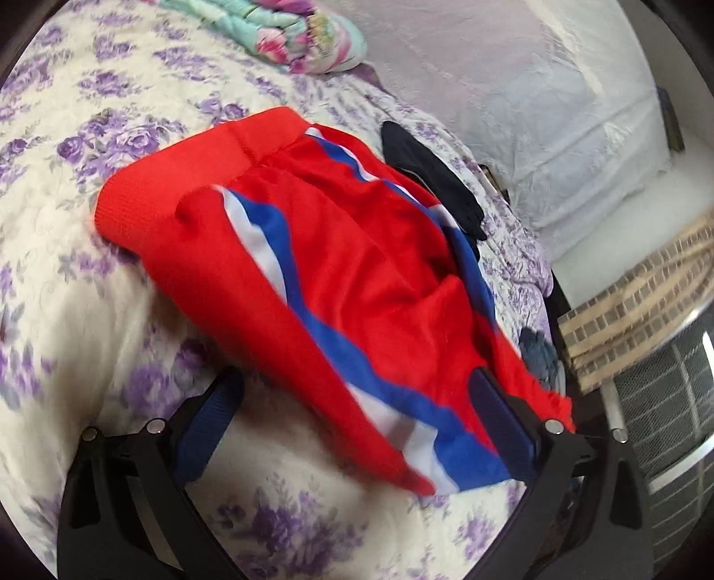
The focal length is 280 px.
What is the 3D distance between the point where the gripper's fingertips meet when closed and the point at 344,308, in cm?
2.9

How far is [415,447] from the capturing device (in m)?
0.136

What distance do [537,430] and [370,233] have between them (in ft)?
0.579

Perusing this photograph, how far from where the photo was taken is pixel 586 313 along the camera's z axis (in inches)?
25.34

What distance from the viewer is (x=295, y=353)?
0.073 meters

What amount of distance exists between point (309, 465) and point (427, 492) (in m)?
0.071

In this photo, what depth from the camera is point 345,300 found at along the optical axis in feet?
0.467

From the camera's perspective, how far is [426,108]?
23.99 inches

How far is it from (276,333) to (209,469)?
0.058m

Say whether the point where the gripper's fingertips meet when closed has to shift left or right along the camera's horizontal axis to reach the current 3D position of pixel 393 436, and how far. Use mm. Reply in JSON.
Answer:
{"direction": "right", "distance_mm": 21}

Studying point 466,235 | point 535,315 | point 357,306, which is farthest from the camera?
point 535,315

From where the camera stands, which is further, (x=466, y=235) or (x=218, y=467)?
(x=466, y=235)

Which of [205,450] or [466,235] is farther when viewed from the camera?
[466,235]

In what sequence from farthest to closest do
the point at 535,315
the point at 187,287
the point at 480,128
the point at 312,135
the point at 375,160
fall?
the point at 535,315
the point at 480,128
the point at 375,160
the point at 312,135
the point at 187,287

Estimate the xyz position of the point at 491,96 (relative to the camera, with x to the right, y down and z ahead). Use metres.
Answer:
(0.377, -0.540, 0.539)

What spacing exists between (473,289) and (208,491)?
10.16 inches

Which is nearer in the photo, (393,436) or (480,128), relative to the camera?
(393,436)

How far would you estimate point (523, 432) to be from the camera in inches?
2.48

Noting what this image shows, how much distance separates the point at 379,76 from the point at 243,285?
2.569 feet

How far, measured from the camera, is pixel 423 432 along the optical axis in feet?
0.458

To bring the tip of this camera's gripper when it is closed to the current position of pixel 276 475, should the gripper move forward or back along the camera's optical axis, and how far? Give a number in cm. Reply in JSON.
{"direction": "back", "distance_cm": 4.4}

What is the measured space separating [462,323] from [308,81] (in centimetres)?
37.2

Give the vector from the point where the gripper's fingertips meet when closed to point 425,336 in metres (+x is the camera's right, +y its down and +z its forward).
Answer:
(0.047, -0.006, 0.045)

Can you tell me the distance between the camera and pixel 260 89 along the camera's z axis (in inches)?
7.42

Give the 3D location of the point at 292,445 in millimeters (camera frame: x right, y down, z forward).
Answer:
(-25, 63, 99)

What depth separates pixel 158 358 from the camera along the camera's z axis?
0.074 m

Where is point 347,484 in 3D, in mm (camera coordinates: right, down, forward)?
(-3, 88, 104)
